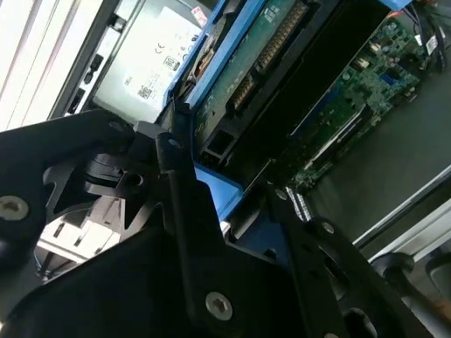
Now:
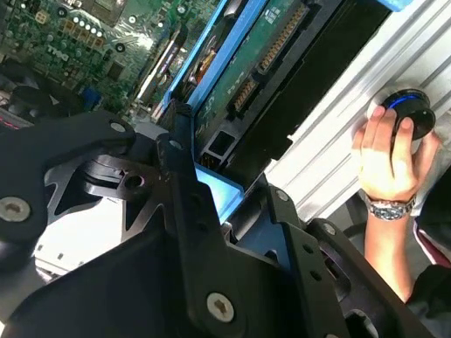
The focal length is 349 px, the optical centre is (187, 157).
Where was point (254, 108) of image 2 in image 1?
moved
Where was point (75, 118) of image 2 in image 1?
on the gripper
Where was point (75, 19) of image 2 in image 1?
hidden
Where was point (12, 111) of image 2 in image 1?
hidden
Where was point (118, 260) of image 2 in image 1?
on the gripper
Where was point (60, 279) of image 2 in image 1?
on the gripper
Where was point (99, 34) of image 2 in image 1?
hidden
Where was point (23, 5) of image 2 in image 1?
hidden
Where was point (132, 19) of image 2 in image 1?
hidden
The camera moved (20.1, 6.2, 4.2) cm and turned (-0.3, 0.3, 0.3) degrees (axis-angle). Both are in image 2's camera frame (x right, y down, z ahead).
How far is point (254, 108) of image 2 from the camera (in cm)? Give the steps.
Same point in image 1: it moved, so can't triangulate
Depth ≈ 12.0 cm
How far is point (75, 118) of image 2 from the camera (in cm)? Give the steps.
Same point in image 1: it moves with the camera, so can't triangulate
Depth ≈ 10.2 cm
